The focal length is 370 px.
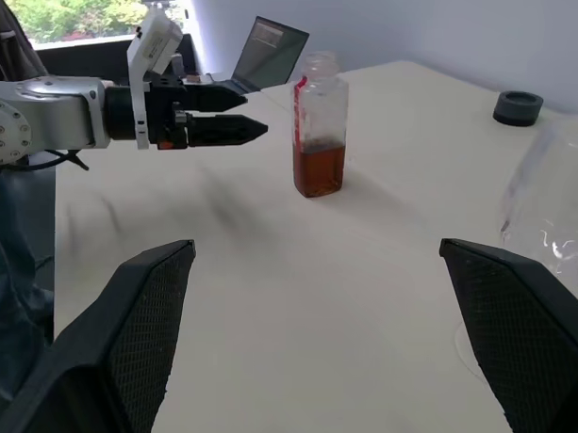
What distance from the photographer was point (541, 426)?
65 millimetres

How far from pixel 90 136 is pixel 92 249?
0.128 metres

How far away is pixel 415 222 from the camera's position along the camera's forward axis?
0.392m

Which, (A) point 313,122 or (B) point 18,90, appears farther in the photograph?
(A) point 313,122

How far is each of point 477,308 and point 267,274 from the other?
10.39 inches

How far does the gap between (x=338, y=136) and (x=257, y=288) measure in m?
0.182

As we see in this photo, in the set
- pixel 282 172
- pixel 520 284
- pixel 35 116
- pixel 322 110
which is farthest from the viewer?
pixel 282 172

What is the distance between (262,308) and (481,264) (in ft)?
0.798

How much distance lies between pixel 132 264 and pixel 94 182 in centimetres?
46.2

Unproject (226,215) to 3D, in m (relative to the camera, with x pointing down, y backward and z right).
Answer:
(-0.001, -0.412, -0.069)

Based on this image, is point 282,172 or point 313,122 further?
point 282,172

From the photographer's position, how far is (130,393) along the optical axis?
0.061m

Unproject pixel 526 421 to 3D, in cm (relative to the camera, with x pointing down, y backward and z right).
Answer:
(3.8, -6.9, 4.4)

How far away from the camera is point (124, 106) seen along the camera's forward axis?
30.8cm

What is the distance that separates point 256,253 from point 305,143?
12.6 cm

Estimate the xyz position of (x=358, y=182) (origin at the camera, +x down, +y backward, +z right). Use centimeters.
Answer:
(-4.2, -45.6, 8.5)

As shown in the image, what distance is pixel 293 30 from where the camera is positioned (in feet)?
2.933

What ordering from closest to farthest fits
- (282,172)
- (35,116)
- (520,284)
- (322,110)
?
(520,284)
(35,116)
(322,110)
(282,172)

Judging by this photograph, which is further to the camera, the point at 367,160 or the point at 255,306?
the point at 367,160

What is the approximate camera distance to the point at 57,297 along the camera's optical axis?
0.329 metres

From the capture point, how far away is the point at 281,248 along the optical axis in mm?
366

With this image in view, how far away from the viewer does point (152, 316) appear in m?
0.070

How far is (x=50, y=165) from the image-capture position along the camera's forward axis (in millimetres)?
336
